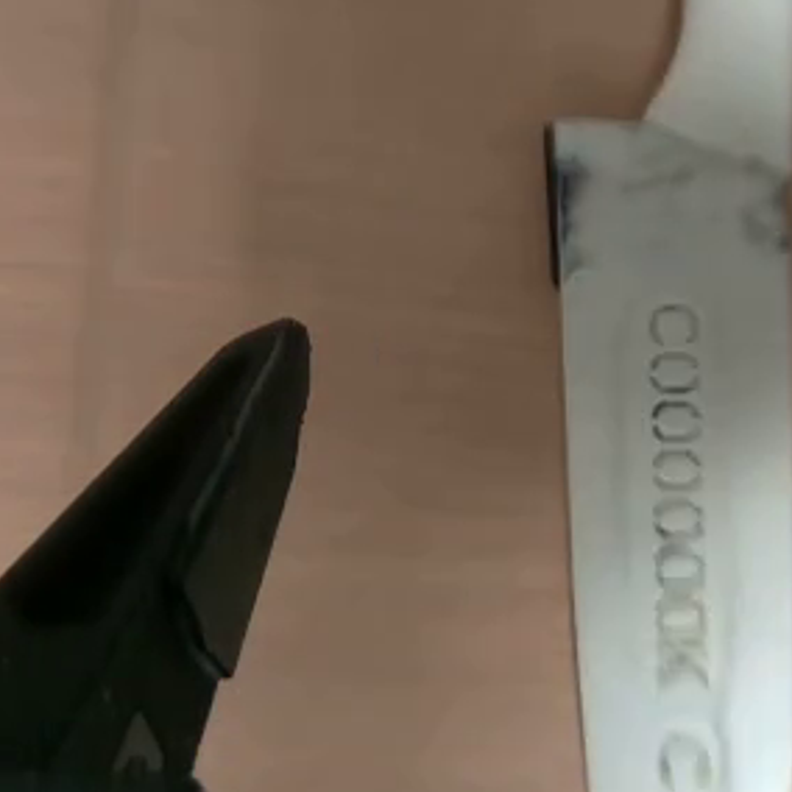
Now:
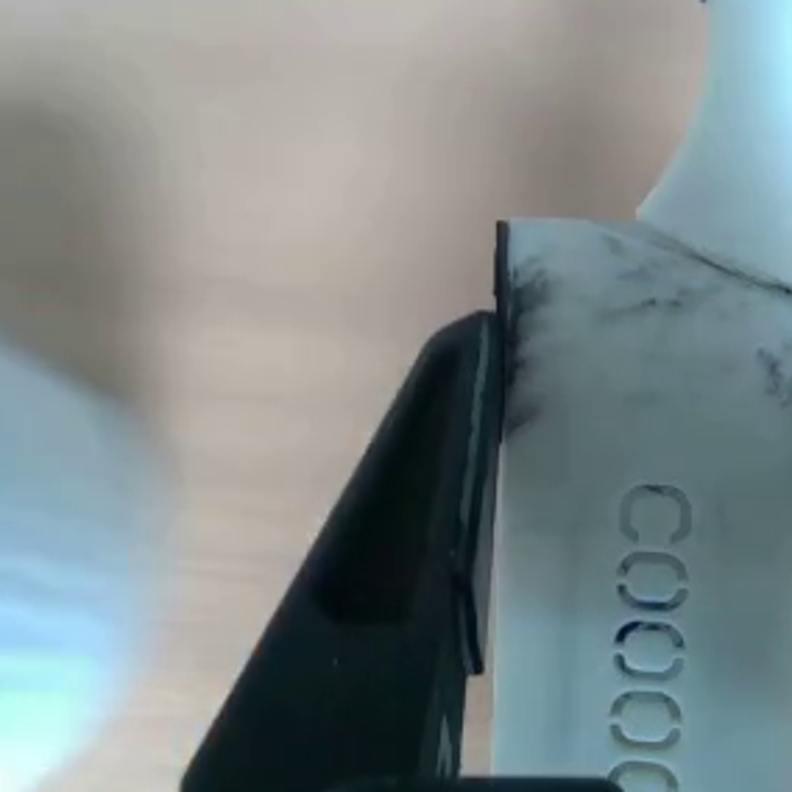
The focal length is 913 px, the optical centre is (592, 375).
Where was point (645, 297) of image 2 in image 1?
moved
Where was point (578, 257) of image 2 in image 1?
moved
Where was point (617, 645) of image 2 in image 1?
moved
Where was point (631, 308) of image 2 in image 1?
moved
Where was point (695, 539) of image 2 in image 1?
moved
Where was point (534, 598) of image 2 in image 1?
moved
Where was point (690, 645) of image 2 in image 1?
moved
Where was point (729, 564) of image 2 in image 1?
moved
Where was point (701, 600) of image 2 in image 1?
moved
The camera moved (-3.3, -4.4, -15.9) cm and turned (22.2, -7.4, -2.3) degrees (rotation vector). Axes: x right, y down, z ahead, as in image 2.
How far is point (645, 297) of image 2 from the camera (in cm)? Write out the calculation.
Match in image 1: it moved, so can't triangulate
Depth by eye ≈ 12.6 cm
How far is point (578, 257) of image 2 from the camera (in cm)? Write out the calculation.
Match in image 1: it moved, so can't triangulate
Depth by eye ≈ 12.7 cm
